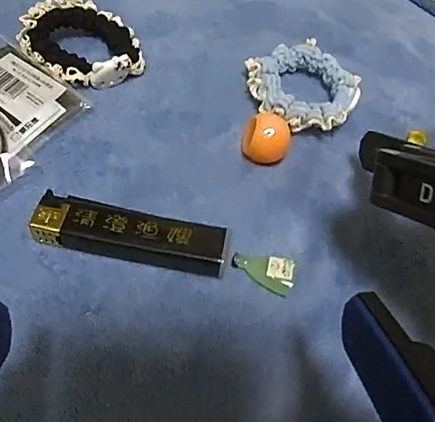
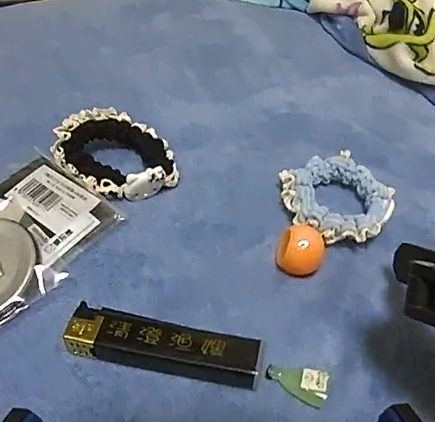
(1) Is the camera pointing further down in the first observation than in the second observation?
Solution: yes
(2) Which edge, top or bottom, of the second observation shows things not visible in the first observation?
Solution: top
